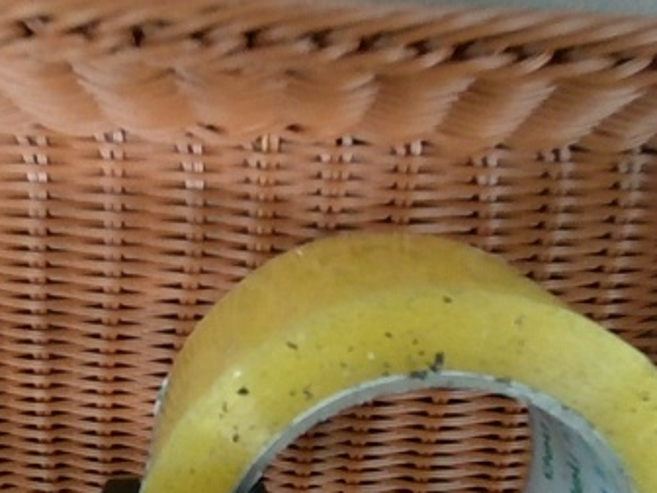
Prompt: Point 566,24 or the tape at 440,317: which one is nearer the camera?
Response: the tape at 440,317

Prompt: Camera-to-point 329,427 range?
Response: 25.4 cm

Prompt: How far from the camera would you say point 257,441 is?
Response: 12.9 cm

Prompt: Point 79,182 and point 358,241: which is further from the camera?
Response: point 79,182

Prompt: Tell me if point 157,184 is beyond 10 cm from the camera. True or false?
Response: true

Prompt: Need depth of point 311,220 from the camera.
Response: 23.4 cm

Prompt: How far does the tape at 440,317 sit from point 257,441?
Response: 3.8 cm

